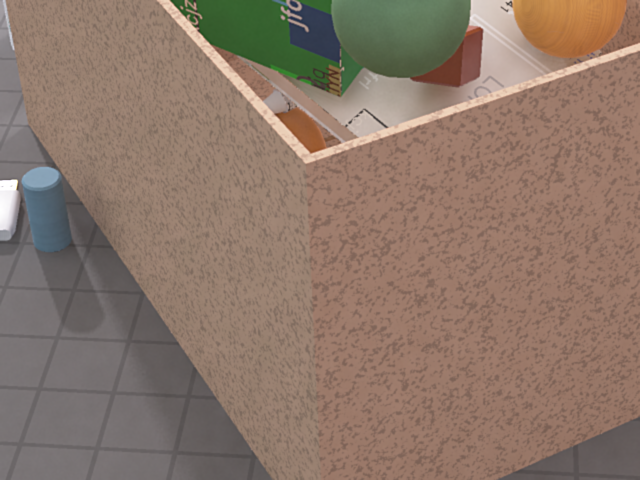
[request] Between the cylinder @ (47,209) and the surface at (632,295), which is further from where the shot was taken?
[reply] cylinder @ (47,209)
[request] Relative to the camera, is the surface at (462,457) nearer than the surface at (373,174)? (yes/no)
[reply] no
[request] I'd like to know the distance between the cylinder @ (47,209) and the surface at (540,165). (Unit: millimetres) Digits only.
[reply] 335
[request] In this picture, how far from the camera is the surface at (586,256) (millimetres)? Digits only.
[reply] 670
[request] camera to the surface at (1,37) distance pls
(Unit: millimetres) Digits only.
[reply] 1061
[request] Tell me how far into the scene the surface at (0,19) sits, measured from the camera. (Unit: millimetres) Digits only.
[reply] 1080
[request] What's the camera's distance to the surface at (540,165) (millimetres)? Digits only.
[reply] 623
